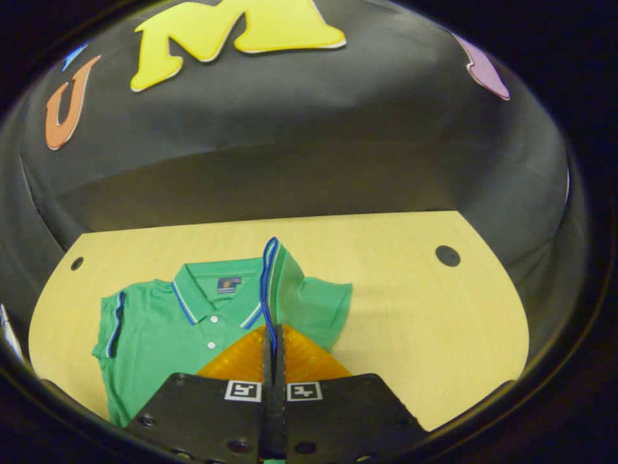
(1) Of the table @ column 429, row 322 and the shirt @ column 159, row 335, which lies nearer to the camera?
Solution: The shirt
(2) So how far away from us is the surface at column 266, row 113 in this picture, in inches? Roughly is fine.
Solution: Approximately 9 in
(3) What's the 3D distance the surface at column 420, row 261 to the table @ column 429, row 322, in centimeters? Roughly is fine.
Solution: Approximately 12 cm
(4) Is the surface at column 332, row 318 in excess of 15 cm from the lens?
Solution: Yes
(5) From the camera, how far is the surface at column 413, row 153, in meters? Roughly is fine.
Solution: Approximately 0.28 m
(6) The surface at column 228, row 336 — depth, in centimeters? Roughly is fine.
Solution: Approximately 19 cm
